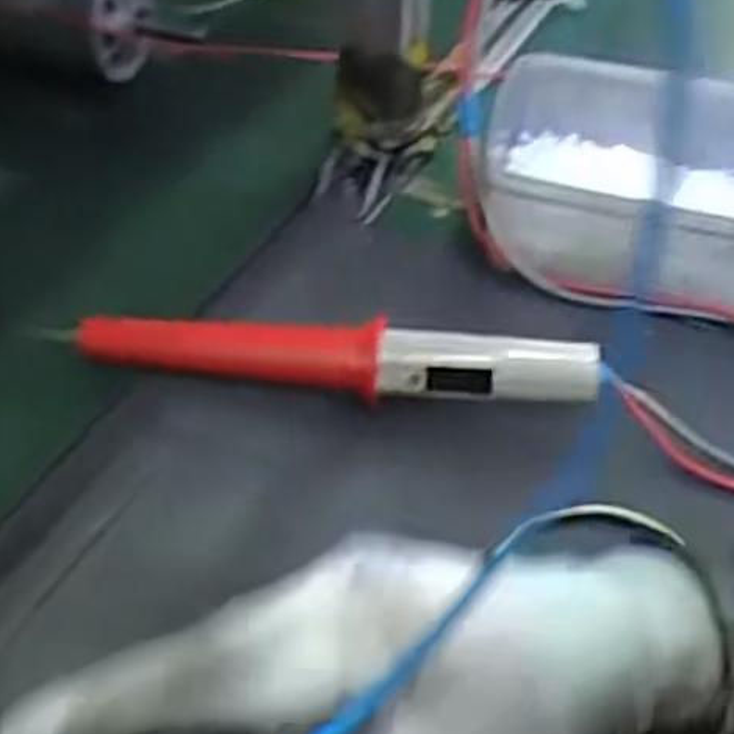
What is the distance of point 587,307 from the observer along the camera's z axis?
1.899ft

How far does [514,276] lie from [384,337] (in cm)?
12.3

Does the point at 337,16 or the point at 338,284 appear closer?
the point at 338,284

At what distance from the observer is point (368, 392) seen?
50.5 centimetres

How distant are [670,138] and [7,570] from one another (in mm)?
472

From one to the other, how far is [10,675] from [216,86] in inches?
17.95

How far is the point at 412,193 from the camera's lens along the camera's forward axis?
0.667 metres

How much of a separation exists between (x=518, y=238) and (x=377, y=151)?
0.113m

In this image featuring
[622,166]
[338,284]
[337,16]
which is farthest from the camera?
[337,16]

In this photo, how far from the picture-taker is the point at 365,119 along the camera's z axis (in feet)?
2.049

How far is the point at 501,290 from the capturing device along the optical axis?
58.0 centimetres

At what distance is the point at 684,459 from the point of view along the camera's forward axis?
48.7cm

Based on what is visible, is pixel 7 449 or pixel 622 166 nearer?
pixel 7 449

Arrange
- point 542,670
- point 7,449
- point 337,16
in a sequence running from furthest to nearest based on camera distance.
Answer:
point 337,16, point 7,449, point 542,670

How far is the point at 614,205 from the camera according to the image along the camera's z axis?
1.781 ft

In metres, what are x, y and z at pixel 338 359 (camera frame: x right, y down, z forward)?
(-0.013, -0.003, 0.507)

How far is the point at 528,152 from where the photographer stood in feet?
2.247

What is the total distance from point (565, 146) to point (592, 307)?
0.496 feet

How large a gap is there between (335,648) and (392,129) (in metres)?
0.448

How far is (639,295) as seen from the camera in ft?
1.879

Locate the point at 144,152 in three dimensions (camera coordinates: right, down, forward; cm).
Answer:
(-14.3, -13.8, 69.6)

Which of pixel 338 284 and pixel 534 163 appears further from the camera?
pixel 534 163

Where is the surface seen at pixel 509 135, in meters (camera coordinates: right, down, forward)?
(0.092, -0.148, 0.680)
